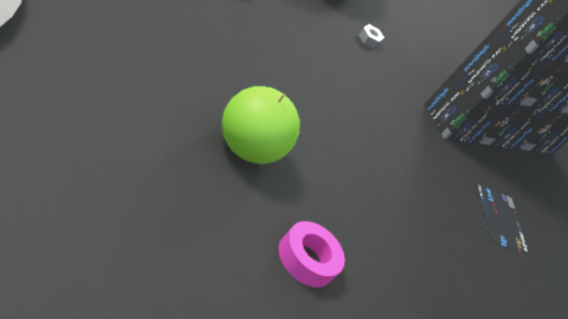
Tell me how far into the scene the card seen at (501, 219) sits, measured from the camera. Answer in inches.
40.7 inches
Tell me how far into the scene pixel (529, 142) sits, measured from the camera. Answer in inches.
45.6 inches
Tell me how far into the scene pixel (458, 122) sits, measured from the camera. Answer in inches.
42.0 inches
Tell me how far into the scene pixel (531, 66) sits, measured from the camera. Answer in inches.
40.0 inches
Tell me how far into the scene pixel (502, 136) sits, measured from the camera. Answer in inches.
44.2 inches
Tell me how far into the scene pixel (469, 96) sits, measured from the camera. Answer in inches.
41.5 inches
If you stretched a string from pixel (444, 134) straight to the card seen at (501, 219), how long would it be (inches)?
4.8 inches
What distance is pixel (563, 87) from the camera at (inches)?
42.4 inches
